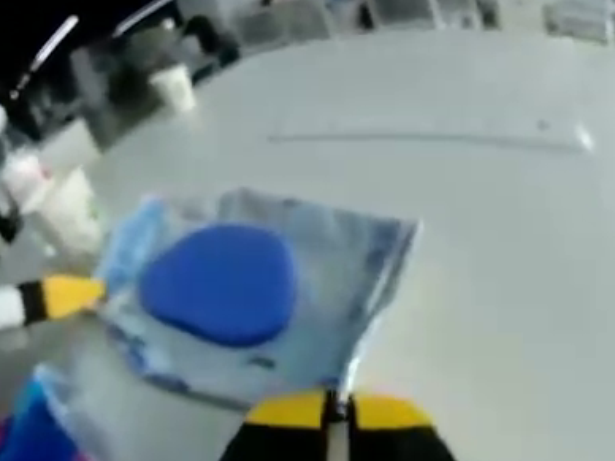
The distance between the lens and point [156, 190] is 328 millimetres.
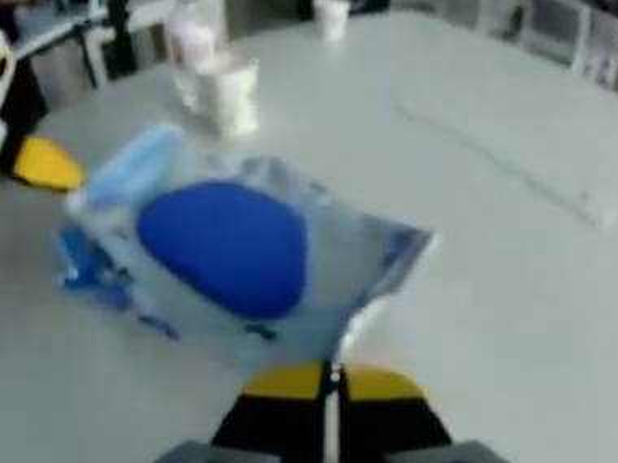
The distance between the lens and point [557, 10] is 1271 millimetres.
